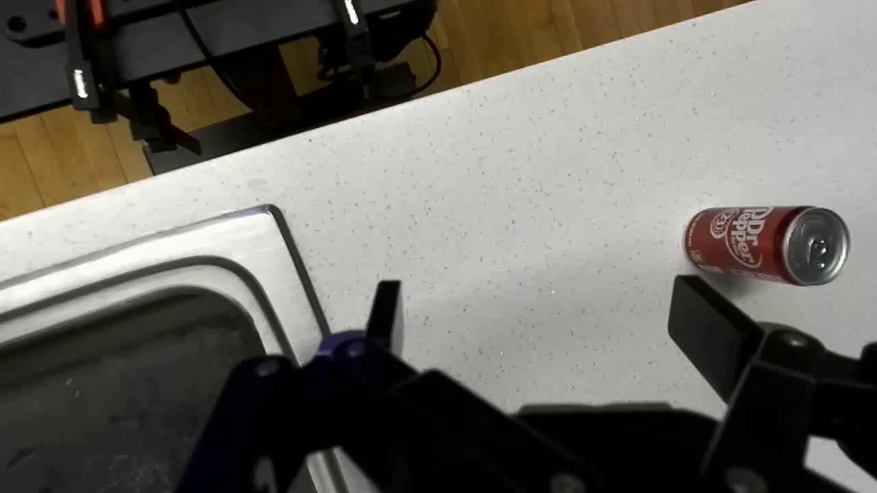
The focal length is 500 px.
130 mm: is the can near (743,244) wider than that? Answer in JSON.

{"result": false}

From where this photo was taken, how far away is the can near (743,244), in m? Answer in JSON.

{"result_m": 0.386}

